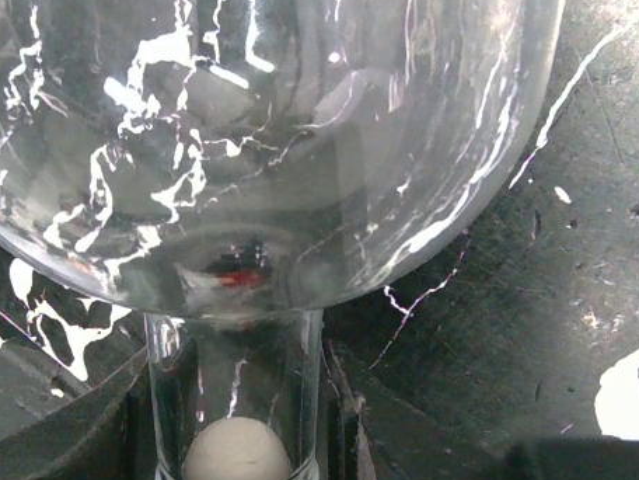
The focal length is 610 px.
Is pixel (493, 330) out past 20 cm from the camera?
no

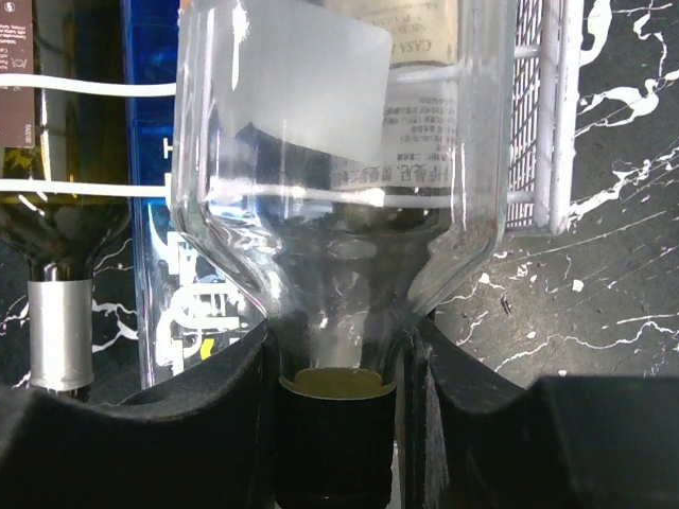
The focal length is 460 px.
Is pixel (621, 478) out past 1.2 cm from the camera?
yes

